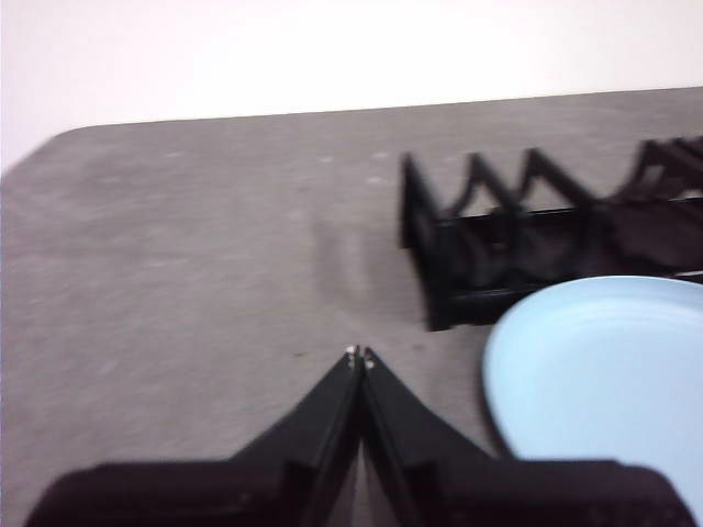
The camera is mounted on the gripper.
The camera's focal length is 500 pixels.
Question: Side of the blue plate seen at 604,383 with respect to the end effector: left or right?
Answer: right

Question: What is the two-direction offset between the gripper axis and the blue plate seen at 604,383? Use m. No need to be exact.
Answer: 0.14 meters to the right; 0.09 meters down

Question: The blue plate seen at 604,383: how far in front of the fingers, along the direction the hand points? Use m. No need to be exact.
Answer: about 0.14 meters

